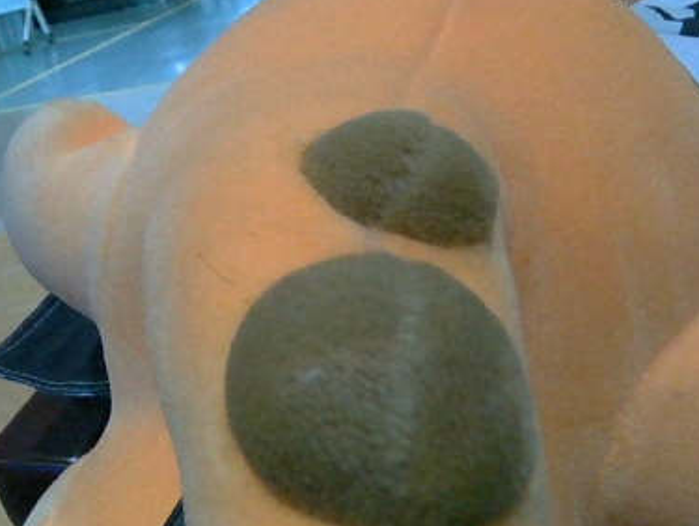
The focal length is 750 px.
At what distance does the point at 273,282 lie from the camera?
0.066 meters

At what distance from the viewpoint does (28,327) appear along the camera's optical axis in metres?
0.268

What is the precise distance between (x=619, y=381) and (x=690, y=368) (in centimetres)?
1.1

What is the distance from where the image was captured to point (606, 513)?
0.115m

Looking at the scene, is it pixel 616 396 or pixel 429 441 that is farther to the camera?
pixel 616 396

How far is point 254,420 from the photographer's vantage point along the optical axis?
0.064 meters

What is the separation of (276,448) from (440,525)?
1.5 centimetres

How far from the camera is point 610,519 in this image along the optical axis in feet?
0.380

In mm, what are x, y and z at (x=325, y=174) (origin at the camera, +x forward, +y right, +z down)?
(70, -2, -8)

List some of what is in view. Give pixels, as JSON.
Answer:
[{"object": "plush animal", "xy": [411, 51]}]

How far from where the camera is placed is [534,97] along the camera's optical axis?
118 mm

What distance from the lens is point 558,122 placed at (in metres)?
0.117

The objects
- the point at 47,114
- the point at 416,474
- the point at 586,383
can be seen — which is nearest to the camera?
the point at 416,474

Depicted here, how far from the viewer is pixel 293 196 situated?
70 mm

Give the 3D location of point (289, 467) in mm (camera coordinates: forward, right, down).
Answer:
(63, -5, 17)
